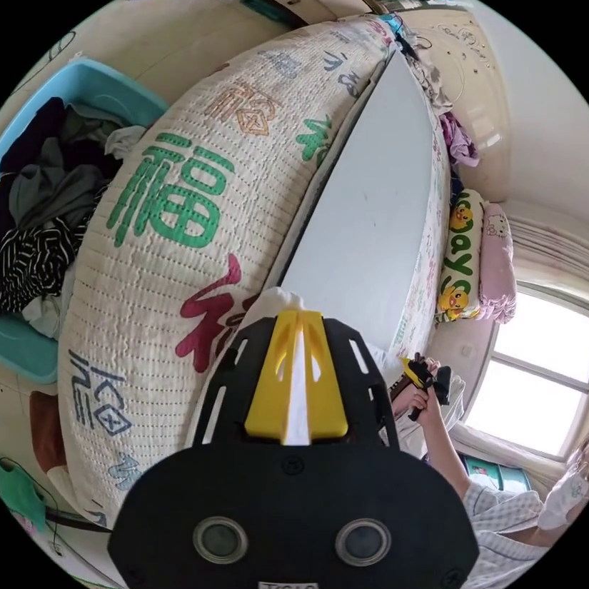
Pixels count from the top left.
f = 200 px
> Depth reading at the spot at (342, 290)? A rough figure will do.
I'd estimate 11in.
> Depth reading at the spot at (415, 147)? A rough figure will do.
I'd estimate 18in.
> Depth reading at the spot at (323, 275)? A rough figure will do.
I'd estimate 9in.
> Depth reading at the spot at (353, 222)? A rough figure will do.
I'd estimate 10in.
> Depth reading at the spot at (143, 248)? A rough figure will do.
I'd estimate 5in.
